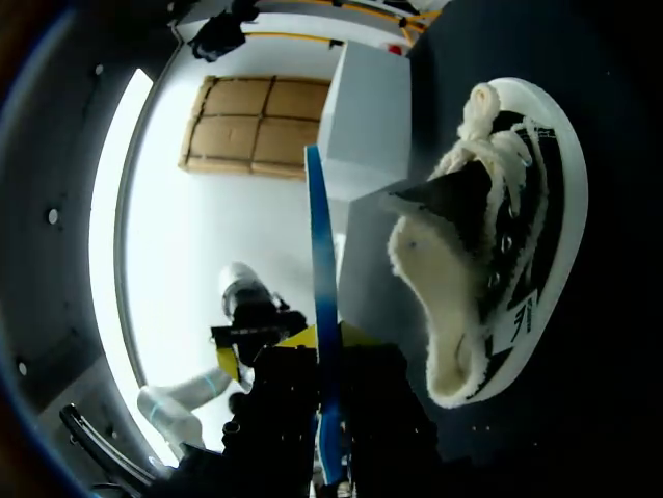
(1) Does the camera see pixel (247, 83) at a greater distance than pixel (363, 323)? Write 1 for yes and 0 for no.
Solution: 1
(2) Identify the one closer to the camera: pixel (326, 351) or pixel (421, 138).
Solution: Pixel (326, 351).
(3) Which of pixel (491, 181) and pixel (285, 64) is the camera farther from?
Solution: Pixel (285, 64).
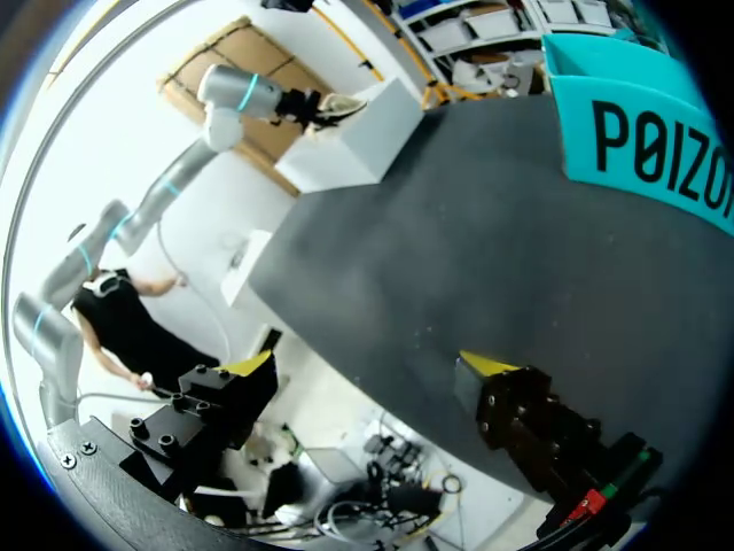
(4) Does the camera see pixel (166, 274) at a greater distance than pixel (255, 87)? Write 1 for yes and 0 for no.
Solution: 1
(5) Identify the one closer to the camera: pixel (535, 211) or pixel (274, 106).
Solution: Pixel (535, 211).
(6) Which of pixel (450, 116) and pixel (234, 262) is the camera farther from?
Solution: Pixel (234, 262).
